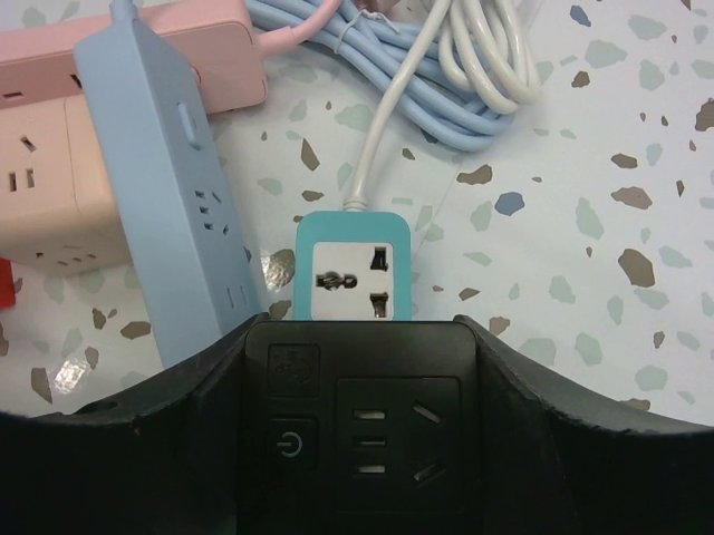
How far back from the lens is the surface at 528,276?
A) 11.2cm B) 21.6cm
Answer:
B) 21.6cm
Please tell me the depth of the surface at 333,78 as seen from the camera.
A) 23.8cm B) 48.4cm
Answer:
A) 23.8cm
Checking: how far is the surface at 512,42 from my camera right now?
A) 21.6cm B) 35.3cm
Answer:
A) 21.6cm
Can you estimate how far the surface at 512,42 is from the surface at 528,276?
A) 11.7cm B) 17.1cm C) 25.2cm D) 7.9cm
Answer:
A) 11.7cm
